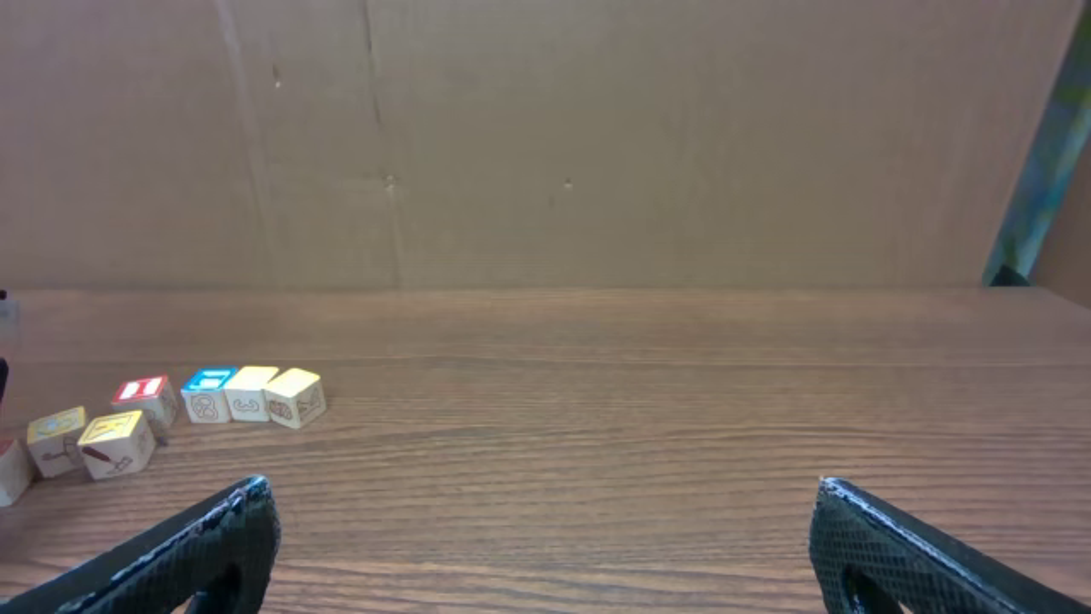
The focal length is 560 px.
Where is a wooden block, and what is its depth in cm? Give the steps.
Pixel: (115, 444)
Edge pixels: (111, 415), (122, 473)
Apparent span = sqrt((122 - 111)**2 + (473 - 415)**2) = 59 px
Physical span ~ 4.0 cm
Depth = focal length * physical span / apparent span = 560 * 4.0 / 59 = 38.0 cm
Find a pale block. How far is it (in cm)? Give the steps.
Pixel: (294, 394)
Edge pixels: (288, 371), (301, 426)
Apparent span = sqrt((301 - 288)**2 + (426 - 371)**2) = 57 px
Physical span ~ 4.2 cm
Depth = focal length * physical span / apparent span = 560 * 4.2 / 57 = 41.3 cm
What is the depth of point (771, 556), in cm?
29.9
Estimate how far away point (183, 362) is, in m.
0.494
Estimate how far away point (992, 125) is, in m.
0.538
